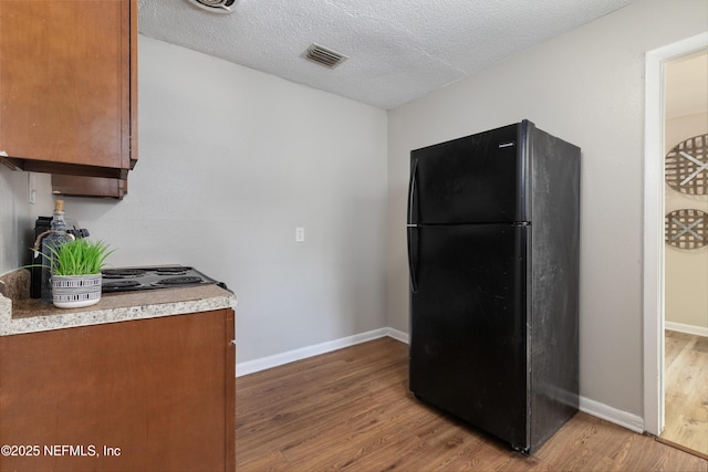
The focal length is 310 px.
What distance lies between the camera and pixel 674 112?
3451 millimetres

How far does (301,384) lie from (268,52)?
2.48m

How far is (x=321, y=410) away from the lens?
203 centimetres

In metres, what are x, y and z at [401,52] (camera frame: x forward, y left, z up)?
(2.32, -0.35, 1.35)

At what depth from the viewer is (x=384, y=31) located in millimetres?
2072

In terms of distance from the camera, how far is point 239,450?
1668 mm

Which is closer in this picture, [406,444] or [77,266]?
[77,266]

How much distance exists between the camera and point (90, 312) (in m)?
0.87

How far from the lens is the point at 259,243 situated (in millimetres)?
2623

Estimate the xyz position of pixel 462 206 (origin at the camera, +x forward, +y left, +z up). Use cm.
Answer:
(181, -63, 17)

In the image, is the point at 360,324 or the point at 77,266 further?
the point at 360,324

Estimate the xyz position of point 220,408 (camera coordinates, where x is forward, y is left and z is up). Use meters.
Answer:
(1.04, 0.44, -0.57)

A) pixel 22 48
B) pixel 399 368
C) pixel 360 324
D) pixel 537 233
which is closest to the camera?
pixel 22 48

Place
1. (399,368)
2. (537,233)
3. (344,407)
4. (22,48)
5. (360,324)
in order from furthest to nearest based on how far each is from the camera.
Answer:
1. (360,324)
2. (399,368)
3. (344,407)
4. (537,233)
5. (22,48)

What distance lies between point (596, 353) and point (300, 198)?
2.43 metres

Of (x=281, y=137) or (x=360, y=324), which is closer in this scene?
(x=281, y=137)

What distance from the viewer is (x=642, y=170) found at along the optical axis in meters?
1.79

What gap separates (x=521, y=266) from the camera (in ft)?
5.18

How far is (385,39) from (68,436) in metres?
2.50

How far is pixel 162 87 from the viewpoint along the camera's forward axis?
7.17ft

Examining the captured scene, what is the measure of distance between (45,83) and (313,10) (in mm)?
1500

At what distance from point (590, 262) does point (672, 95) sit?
8.05ft

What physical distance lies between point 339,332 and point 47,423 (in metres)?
2.42
